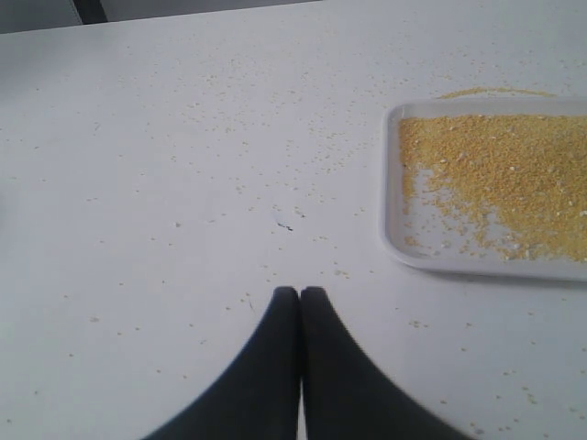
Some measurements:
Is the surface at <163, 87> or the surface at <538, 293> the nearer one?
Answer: the surface at <538, 293>
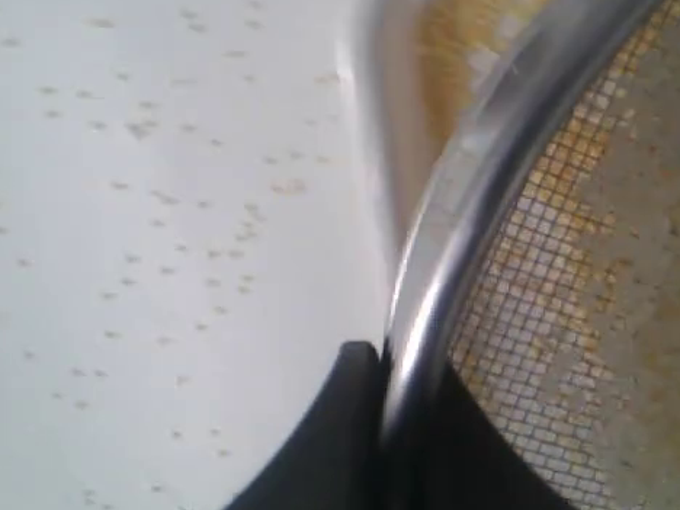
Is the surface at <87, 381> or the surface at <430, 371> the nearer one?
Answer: the surface at <430, 371>
